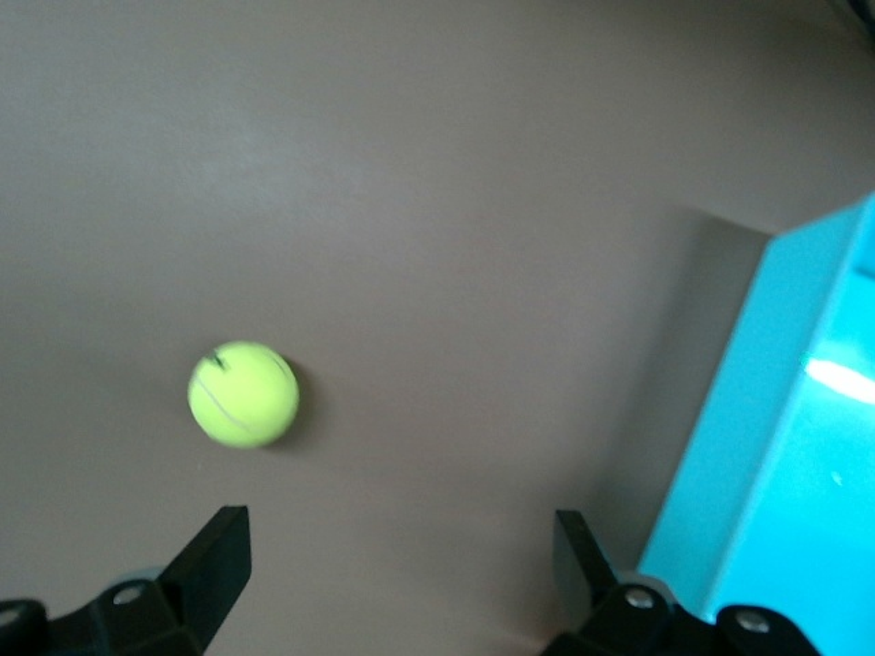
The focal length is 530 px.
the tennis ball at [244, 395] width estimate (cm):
6.6
